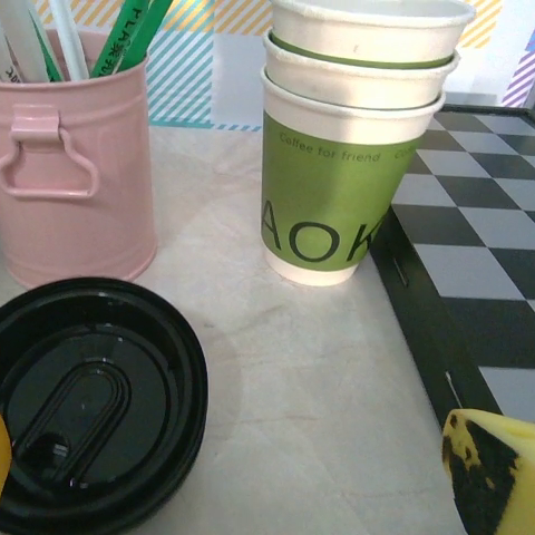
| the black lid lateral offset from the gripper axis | 53 mm left |
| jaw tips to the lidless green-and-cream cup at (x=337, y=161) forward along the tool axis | 134 mm |
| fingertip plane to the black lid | 70 mm |
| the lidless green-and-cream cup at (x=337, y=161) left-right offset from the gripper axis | 52 mm right |
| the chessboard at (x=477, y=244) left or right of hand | right |
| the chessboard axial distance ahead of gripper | 146 mm |
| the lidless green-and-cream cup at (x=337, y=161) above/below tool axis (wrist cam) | 28 mm up |
